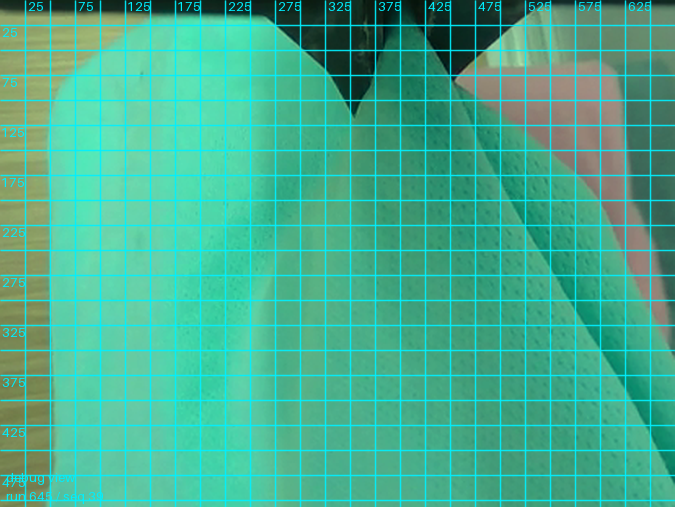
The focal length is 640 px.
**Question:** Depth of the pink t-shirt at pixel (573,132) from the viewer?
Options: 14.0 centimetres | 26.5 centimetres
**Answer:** 26.5 centimetres

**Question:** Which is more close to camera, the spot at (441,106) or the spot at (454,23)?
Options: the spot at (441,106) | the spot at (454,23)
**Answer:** the spot at (454,23)

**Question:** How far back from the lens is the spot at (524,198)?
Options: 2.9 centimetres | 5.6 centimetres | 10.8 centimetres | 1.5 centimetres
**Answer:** 10.8 centimetres

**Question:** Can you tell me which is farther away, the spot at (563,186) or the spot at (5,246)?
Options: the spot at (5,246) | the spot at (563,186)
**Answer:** the spot at (5,246)

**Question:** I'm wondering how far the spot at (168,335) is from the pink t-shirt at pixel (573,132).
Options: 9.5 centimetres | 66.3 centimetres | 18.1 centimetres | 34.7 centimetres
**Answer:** 18.1 centimetres

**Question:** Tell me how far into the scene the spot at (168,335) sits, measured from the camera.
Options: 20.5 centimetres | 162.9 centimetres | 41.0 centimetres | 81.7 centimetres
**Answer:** 20.5 centimetres

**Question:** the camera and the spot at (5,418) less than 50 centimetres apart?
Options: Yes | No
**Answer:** Yes

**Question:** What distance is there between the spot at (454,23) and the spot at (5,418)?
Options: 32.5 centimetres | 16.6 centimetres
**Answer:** 32.5 centimetres

